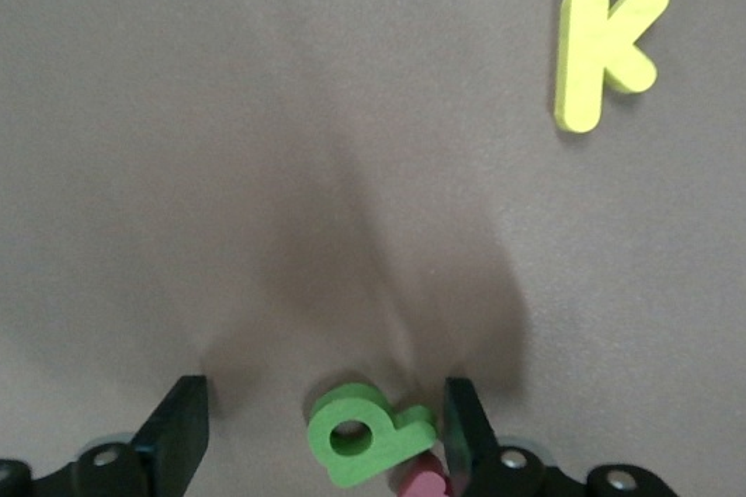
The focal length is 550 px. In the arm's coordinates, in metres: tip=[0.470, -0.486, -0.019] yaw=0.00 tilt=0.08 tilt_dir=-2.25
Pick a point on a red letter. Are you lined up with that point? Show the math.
Red letter: at (419, 489)
Going straight down, the gripper lands at: (324, 419)
Error right in the picture: about 0.027 m
Error up in the picture: about -0.009 m
Picture right, in the arm's axes = (cos(yaw), sin(yaw)) = (cos(0.00), sin(0.00)) = (1.000, 0.000)
Picture up, in the arm's axes = (-sin(yaw), cos(yaw)) = (0.000, 1.000)
Move = error right * picture right + error up * picture up = 0.027 * (1.000, 0.000) + (-0.009) * (0.000, 1.000) = (0.027, -0.009) m
Goal = tip + move = (0.470, -0.486) + (0.027, -0.009) = (0.497, -0.495) m
Distance to move = sqrt(0.027^2 + (-0.009)^2) = 0.028 m
Lined up (within 0.02 m)? 0.028 >= 0.02, so no
